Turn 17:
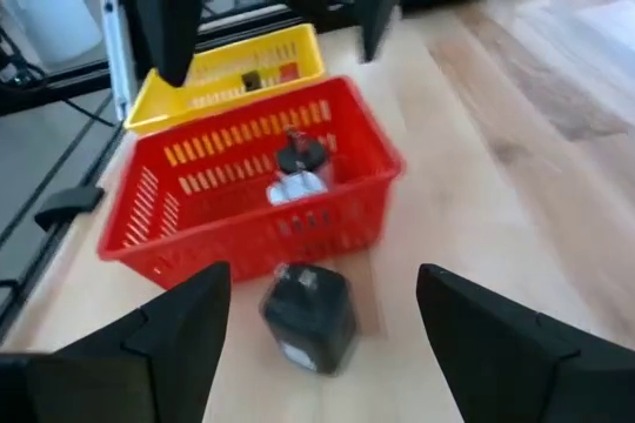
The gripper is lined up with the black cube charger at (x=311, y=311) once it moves 0.3 cm left and 3.5 cm down.
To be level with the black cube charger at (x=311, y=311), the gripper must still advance 3.4 cm.
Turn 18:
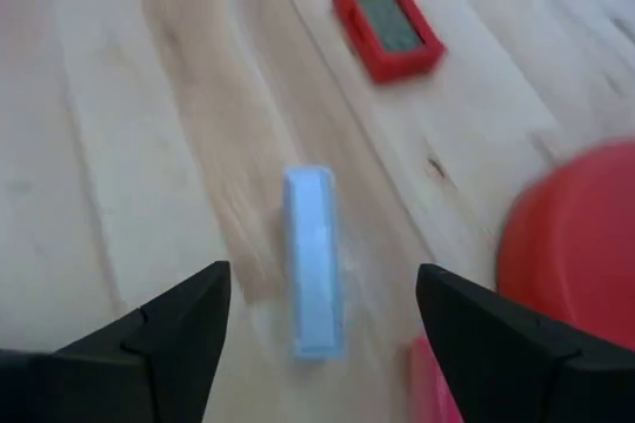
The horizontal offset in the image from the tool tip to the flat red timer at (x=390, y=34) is 3.9 cm right.
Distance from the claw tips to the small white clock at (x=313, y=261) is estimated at 1.1 cm.
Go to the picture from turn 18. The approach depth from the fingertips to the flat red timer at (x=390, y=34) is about 11.1 cm.
